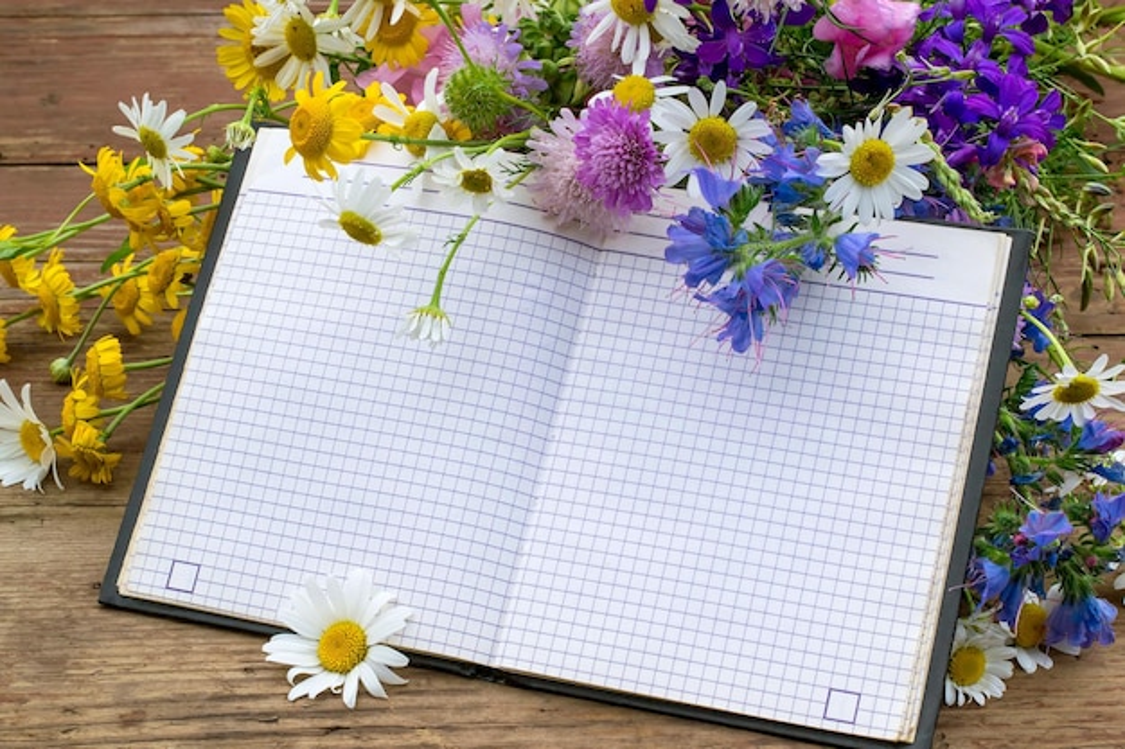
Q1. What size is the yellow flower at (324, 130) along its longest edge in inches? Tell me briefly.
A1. Maybe 1.3 inches.

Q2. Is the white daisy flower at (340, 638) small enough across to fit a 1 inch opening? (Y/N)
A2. N

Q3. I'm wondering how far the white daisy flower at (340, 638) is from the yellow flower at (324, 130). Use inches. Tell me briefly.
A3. About 6.3 inches.

